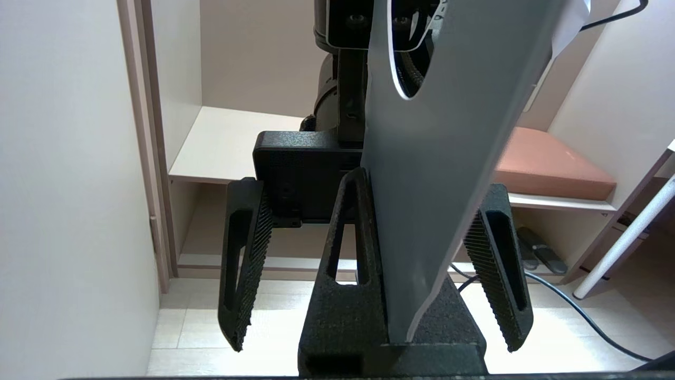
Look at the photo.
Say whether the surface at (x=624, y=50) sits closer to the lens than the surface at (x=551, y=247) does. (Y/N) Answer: Y
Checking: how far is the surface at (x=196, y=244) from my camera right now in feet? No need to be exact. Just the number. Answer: 4
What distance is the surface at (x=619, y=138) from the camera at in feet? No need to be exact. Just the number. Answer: 4
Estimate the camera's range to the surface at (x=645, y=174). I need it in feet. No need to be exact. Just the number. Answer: 4
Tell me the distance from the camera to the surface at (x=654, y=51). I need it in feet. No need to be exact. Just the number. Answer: 4
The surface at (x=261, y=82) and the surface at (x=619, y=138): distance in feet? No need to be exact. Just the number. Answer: 5
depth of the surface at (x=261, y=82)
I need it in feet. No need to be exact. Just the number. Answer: 4
